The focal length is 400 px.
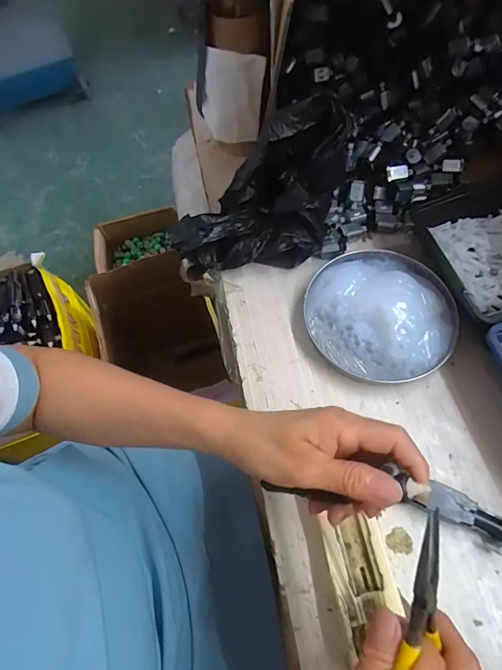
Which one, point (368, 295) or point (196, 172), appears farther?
point (196, 172)

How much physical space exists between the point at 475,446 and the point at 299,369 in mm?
168

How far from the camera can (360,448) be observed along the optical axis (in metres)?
0.235

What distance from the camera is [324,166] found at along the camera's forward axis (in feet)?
1.267

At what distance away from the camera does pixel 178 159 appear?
53.4 centimetres

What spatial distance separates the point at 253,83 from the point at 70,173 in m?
1.357

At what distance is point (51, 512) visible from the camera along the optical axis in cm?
22.2

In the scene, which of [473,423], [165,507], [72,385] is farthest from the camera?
[165,507]

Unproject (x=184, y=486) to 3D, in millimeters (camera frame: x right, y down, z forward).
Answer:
(-73, 165, 432)

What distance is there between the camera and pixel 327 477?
0.224m

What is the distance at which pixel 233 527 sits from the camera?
42.6 cm

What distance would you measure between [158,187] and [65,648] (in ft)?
4.800

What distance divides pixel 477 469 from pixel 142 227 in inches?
41.92

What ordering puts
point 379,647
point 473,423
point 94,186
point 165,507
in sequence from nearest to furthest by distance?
1. point 379,647
2. point 473,423
3. point 165,507
4. point 94,186

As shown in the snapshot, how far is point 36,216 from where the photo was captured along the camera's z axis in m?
1.453

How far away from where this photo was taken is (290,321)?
0.406m

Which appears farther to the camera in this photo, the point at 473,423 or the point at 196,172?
the point at 196,172

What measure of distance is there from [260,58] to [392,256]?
24.1 centimetres

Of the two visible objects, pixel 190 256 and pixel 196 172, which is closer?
pixel 190 256

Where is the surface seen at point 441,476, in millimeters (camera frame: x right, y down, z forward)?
(162, 121, 338)

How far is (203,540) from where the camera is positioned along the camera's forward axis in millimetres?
424

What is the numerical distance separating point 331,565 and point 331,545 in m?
0.013

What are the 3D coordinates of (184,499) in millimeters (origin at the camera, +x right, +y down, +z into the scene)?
(-72, 179, 431)
